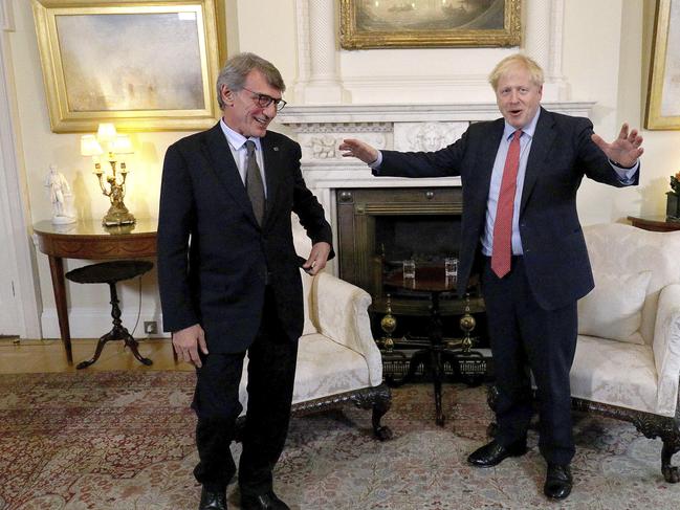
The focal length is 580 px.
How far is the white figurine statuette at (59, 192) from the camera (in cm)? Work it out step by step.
Edges: (55, 167), (65, 224)
Real size ≈ 37.3 cm
Size in the image = √((65 - 55)² + (224 - 167)²) = 58 px
Depth = focal length · real size / size in the image = 580 · 37.3 / 58 = 373.0 cm
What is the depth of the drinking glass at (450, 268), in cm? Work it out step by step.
Edges: (450, 257), (450, 279)
Real size ≈ 11.5 cm
Size in the image = 279 - 257 = 22 px
Depth = focal length · real size / size in the image = 580 · 11.5 / 22 = 303.2 cm
